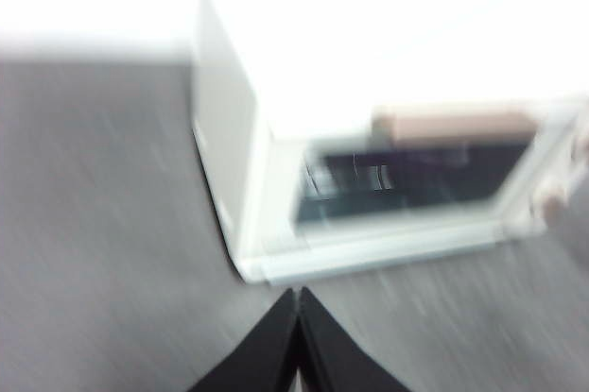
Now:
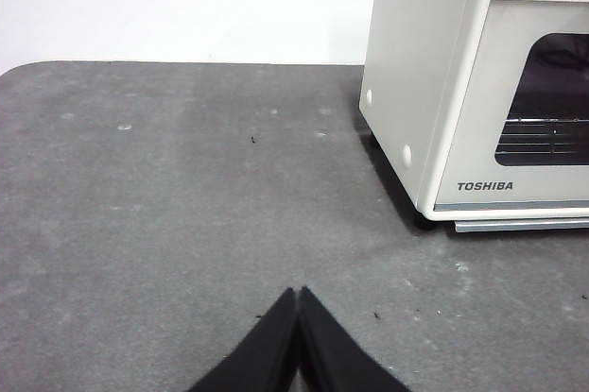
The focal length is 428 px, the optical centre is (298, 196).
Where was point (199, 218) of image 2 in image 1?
[30, 286]
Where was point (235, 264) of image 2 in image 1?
[68, 337]
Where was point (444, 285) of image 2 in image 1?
hidden
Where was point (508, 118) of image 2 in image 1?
[296, 207]
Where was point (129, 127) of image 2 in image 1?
out of view
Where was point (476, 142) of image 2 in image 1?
[273, 224]
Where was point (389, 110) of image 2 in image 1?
[215, 168]
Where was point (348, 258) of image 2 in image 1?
[176, 315]
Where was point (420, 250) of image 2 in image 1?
[239, 298]
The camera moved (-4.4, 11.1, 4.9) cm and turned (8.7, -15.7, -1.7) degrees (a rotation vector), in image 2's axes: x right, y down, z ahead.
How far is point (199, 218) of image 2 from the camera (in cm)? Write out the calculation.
In image 1: (30, 286)
Lens distortion: small
Without the rotation = (30, 286) rotated by (-8.7, 15.7, 1.7) degrees = (162, 336)
Shift in y = 336 − 218 = 118 px
Pixels from centre = 336 − 196 = 140 px
Depth = (focal length × move down − pixels from centre × move ahead) / shift = (428 × 11.1 − 140 × 4.9) / 118 = (4750.8 − 686) / 118 = 4064.8 / 118 = 34.4 cm
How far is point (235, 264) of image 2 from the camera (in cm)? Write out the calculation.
In image 1: (68, 337)
Lens distortion: small
Without the rotation = (68, 337) rotated by (-8.7, 15.7, 1.7) degrees = (189, 389)
Shift in y = 389 − 264 = 125 px
Pixels from centre = 389 − 196 = 193 px
Depth = (focal length × move down − pixels from centre × move ahead) / shift = (428 × 11.1 − 193 × 4.9) / 125 = (4750.8 − 945.7) / 125 = 3805.1 / 125 = 30.4 cm
